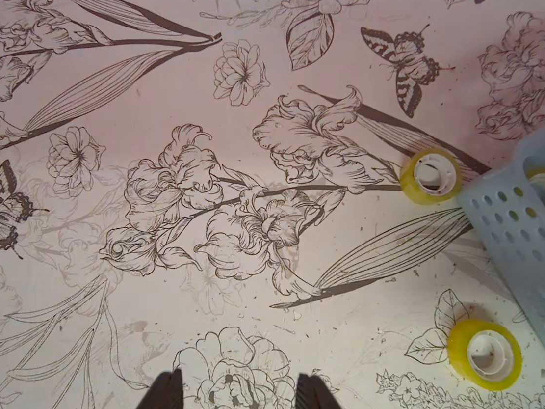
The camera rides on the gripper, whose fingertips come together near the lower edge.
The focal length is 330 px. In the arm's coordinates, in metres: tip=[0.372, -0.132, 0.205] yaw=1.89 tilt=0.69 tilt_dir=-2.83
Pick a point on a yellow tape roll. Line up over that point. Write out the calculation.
Yellow tape roll: pixel (484, 350)
Going straight down, the gripper lands at: (241, 319)
Offset right in the picture ≈ 0.206 m
Offset up in the picture ≈ -0.025 m
Picture right, in the arm's axes = (cos(yaw), sin(yaw)) = (cos(1.89), sin(1.89)) = (-0.314, 0.949)
Picture up, in the arm's axes = (-sin(yaw), cos(yaw)) = (-0.949, -0.314)
Move = offset right × picture right + offset up × picture up = 0.206 × (-0.314, 0.949) + (-0.025) × (-0.949, -0.314) = (-0.041, 0.203) m
Goal = tip + move = (0.372, -0.132) + (-0.041, 0.203) = (0.331, 0.071) m
Length of the move = √((-0.041)² + 0.203²) = 0.207 m
Lined up before moving (within 0.02 m)? 0.207 ≥ 0.02, so no
